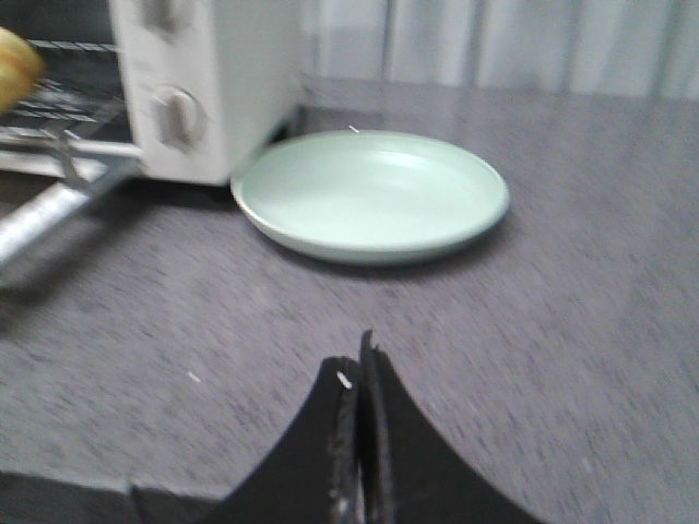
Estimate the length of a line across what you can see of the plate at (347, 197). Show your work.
Physical size ≈ 18.7 cm
Opposite edges: (235, 198), (508, 198)
Size in the image = 508 − 235 = 273 px
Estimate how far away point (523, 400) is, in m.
0.253
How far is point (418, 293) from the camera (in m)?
0.323
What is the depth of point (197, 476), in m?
0.217
